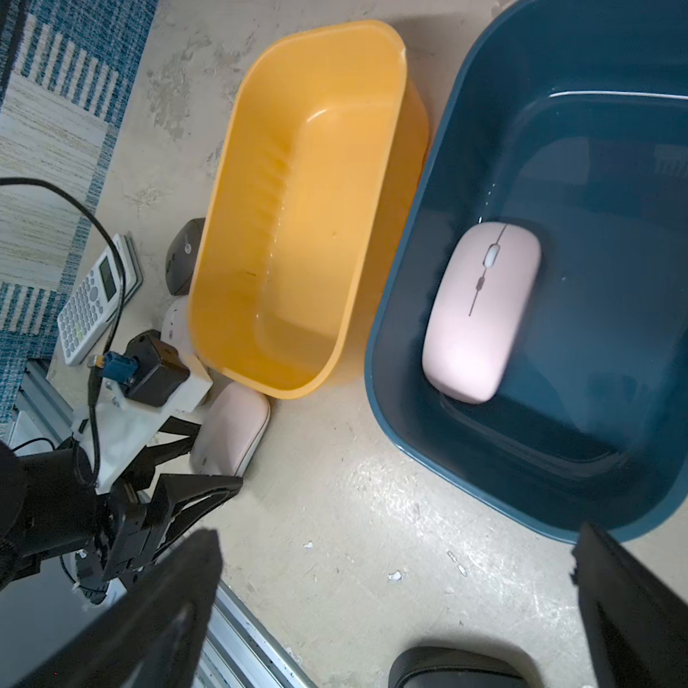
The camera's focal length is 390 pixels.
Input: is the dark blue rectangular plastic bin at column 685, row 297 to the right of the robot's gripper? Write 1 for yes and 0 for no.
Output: 1
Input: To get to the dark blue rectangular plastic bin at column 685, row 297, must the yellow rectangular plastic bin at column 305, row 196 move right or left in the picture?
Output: right
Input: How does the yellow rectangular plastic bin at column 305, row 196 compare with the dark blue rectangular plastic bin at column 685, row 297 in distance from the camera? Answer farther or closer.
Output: farther
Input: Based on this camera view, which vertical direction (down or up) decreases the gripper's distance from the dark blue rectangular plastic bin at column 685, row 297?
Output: up
